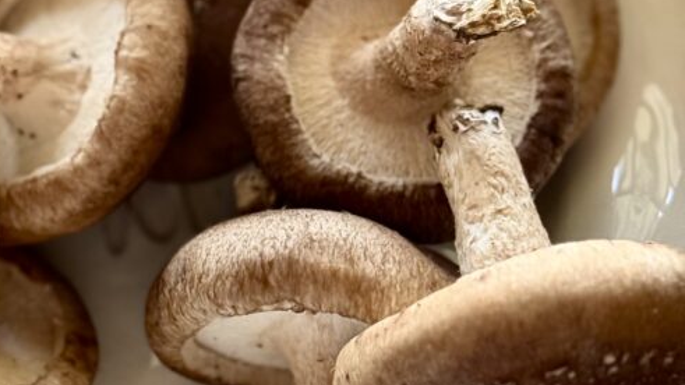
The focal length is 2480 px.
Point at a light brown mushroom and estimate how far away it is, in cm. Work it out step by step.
Position in the image: (396, 67)
Edge pixels: (242, 110), (560, 24)
Size in the image = sqrt((560 - 242)^2 + (110 - 24)^2) = 329 px
Physical size ≈ 5.2 cm
Distance = focal length * physical size / size in the image = 2480 * 5.2 / 329 = 39.2 cm
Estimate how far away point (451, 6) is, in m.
0.368
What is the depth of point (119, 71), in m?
0.384
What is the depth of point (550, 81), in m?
0.388
